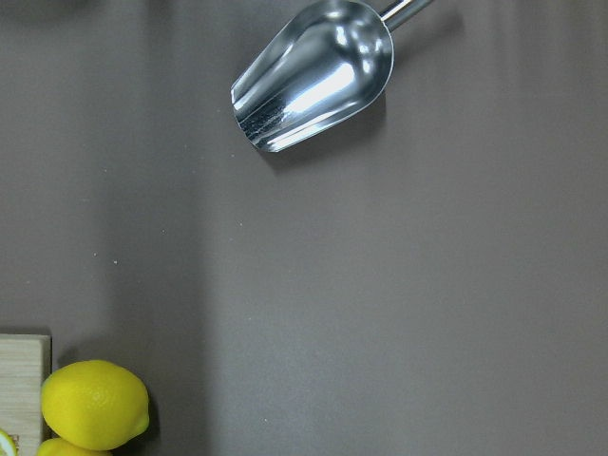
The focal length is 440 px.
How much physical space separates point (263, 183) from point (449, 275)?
19.2 centimetres

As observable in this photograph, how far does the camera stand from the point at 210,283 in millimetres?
402

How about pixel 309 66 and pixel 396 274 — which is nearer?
pixel 309 66

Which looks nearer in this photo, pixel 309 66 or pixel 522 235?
pixel 309 66

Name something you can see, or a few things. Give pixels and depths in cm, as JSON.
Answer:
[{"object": "metal scoop", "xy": [313, 80], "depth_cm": 38.0}]

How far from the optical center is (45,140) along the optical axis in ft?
1.301

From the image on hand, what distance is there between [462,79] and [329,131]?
0.437ft

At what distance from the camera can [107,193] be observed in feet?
1.307

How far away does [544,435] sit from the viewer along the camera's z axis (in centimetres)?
41.2

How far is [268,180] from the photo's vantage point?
40.3cm

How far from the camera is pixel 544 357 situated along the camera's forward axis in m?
0.412

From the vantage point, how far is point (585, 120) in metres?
0.411

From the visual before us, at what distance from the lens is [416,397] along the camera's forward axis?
0.408 metres

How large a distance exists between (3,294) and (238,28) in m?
0.323

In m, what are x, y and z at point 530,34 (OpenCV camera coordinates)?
(0.211, -0.180, 0.410)

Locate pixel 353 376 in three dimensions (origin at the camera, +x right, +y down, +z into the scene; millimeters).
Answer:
(45, 139, 406)

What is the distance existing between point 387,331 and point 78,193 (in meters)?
0.309
